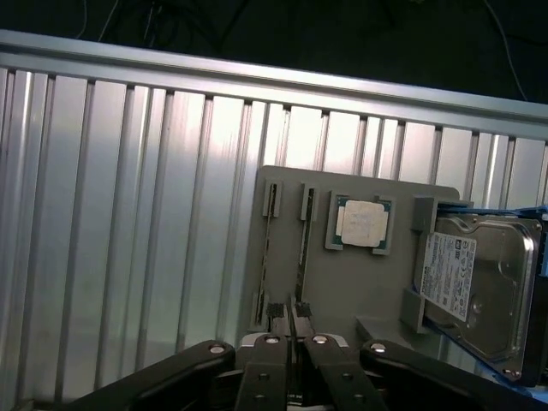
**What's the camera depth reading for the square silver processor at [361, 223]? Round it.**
Roughly 33cm.

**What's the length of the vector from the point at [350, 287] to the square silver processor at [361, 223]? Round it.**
Roughly 7cm.

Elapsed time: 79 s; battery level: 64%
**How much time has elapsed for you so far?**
79 seconds

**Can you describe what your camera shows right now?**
My dark gripper is in front of a grey holder with a square processor and two thin upright pieces in it, with a hard drive at the right, all over a ribbed metal surface.

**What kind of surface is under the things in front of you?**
They are on a ribbed, silvery metal surface.

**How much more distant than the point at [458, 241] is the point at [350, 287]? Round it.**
Roughly 7cm.

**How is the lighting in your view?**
Dim overall, with bright glare on the metal

